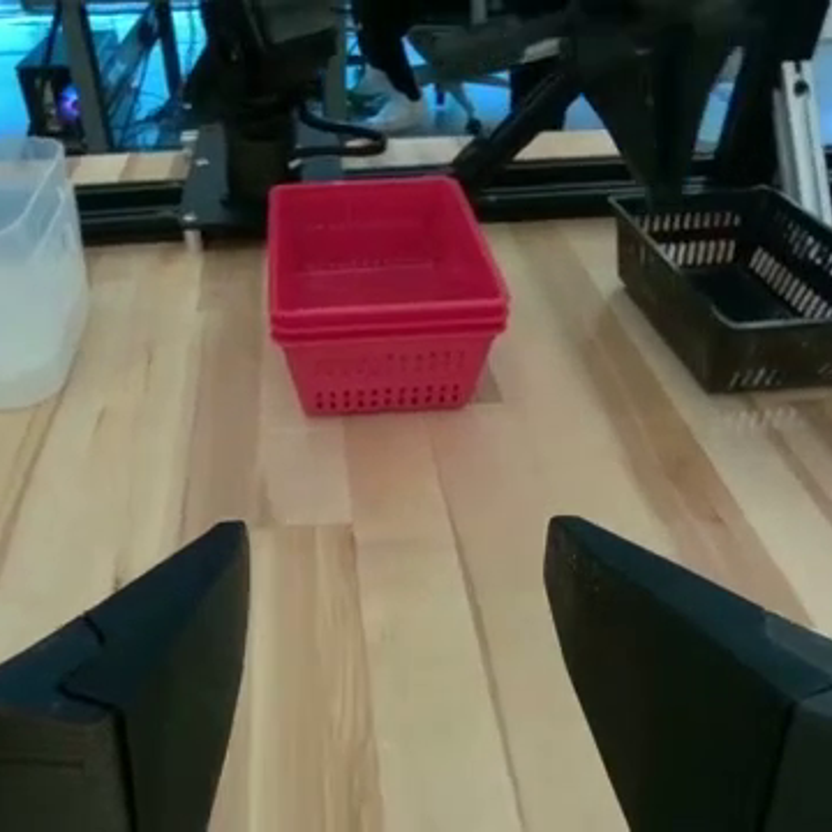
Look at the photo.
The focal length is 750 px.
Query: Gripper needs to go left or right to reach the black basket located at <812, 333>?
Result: Right.
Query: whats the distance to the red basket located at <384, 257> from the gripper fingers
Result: 40.2 centimeters.
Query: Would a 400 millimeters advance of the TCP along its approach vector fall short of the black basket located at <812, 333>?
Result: No.
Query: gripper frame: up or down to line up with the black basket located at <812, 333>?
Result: Down.
